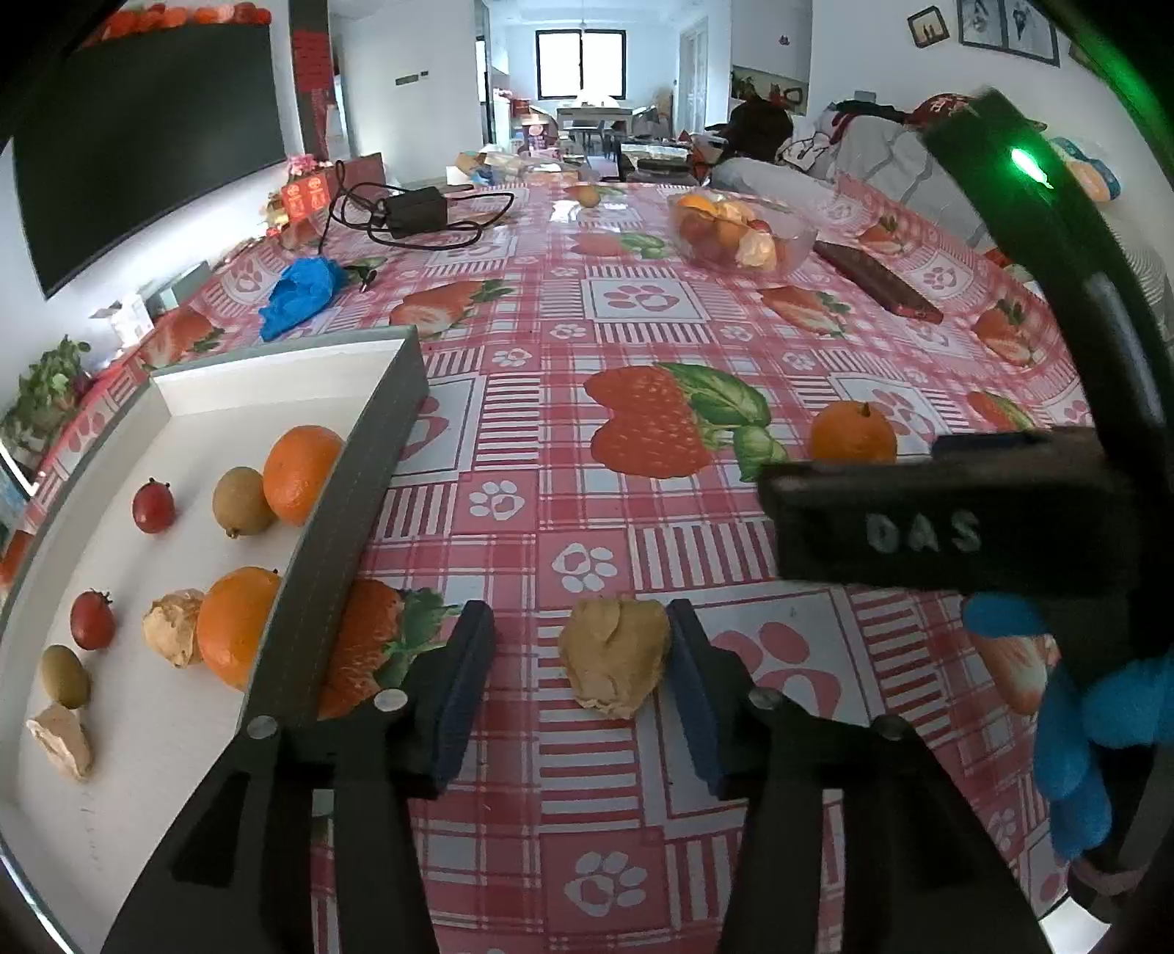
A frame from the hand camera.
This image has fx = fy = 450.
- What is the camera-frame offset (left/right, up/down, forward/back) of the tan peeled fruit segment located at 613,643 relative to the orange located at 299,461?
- 3.9 inches to the right, then 1.8 inches down, then 1.0 inches back
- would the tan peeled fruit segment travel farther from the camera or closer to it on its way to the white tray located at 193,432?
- farther
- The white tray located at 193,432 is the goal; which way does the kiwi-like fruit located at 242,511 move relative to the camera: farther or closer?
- farther
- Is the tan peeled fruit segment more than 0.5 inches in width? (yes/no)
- yes
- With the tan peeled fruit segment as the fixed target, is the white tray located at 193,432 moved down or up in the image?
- down
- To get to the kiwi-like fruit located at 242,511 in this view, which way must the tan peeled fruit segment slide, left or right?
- left
